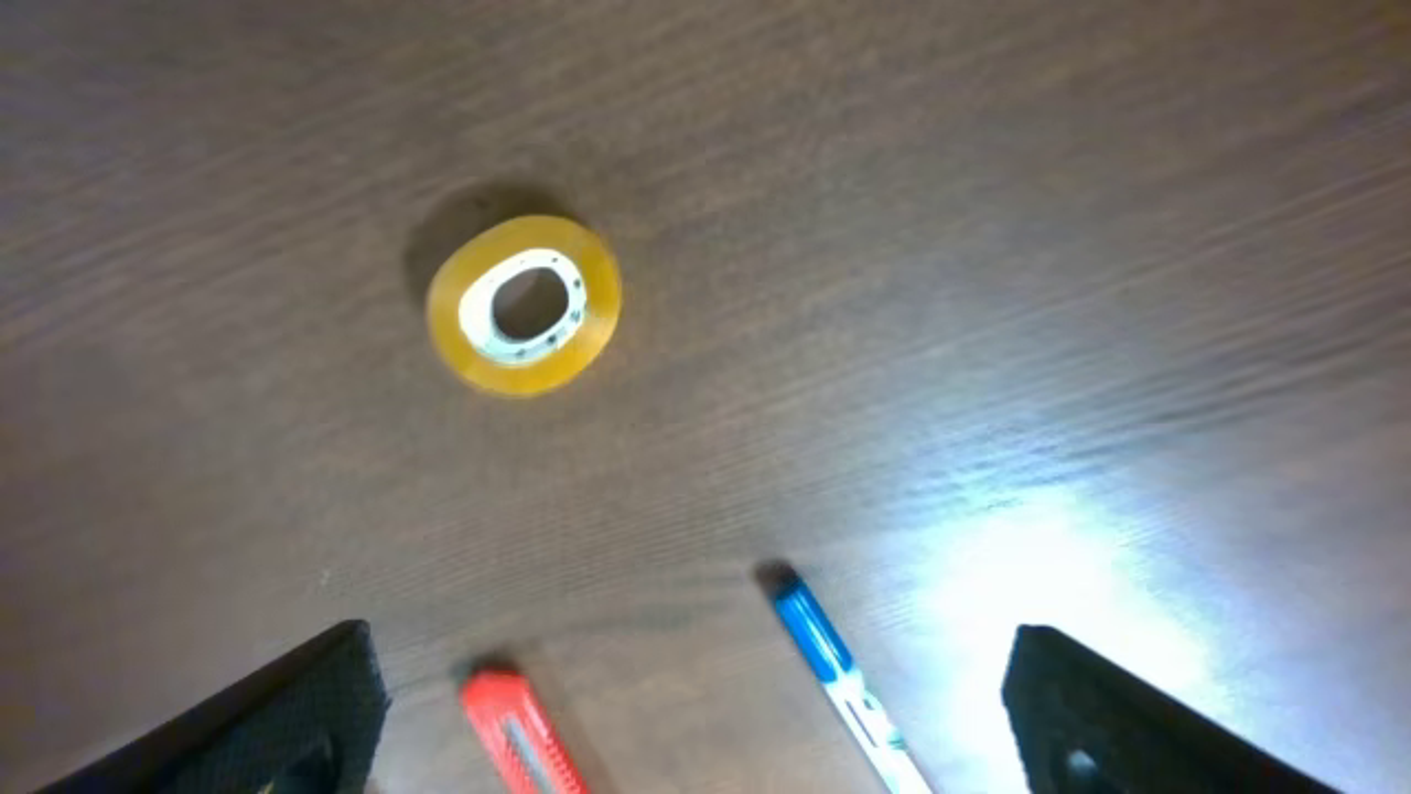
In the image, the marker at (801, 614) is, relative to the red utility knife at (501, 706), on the right.
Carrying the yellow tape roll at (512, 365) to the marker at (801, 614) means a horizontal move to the right in the frame.
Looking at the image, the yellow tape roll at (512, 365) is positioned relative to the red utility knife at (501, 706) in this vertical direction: up.
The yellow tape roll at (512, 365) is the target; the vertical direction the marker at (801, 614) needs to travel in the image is up.
